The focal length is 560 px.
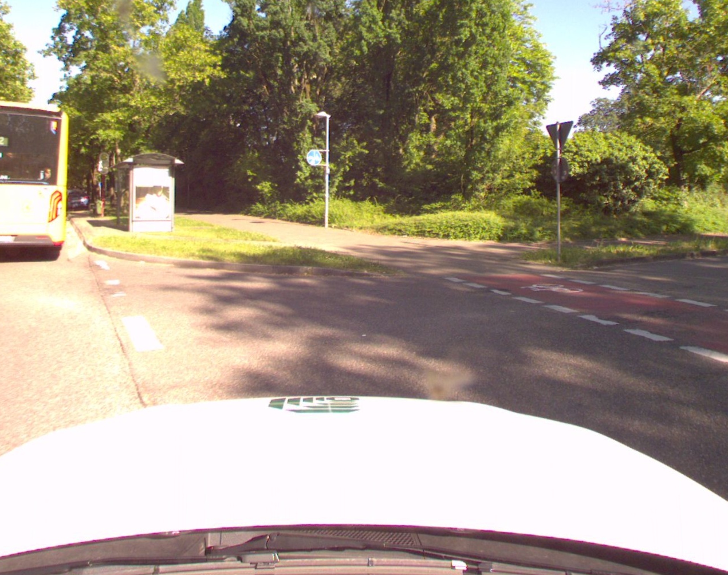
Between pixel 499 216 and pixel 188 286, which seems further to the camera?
pixel 499 216

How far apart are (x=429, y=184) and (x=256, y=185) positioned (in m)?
10.1

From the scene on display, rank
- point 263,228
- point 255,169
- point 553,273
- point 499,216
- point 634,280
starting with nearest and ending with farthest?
point 634,280
point 553,273
point 499,216
point 263,228
point 255,169

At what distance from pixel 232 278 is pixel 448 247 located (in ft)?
25.8

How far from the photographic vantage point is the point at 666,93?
2339cm

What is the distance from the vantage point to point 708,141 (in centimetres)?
2293

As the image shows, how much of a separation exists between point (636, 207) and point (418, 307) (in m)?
18.3

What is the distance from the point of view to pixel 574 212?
21516mm

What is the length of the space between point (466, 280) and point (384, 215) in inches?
531

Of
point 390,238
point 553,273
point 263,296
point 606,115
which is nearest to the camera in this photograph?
point 263,296

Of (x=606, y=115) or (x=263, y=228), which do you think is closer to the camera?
(x=263, y=228)

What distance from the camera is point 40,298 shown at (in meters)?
7.42

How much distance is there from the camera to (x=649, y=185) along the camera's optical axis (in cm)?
2281

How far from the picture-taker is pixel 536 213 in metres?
21.6

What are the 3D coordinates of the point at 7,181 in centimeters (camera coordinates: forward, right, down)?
(980, -681, -194)

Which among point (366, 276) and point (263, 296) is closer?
point (263, 296)

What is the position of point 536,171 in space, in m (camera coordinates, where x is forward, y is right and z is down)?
(20.77, 6.25, -4.26)

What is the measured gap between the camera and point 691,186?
26.3 m

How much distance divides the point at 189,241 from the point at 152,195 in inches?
201

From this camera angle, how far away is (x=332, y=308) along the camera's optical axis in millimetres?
7318

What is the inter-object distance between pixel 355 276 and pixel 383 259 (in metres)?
2.39

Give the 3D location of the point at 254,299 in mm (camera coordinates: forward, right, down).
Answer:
(7892, -1578, 148)

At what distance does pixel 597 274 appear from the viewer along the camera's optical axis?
11498mm
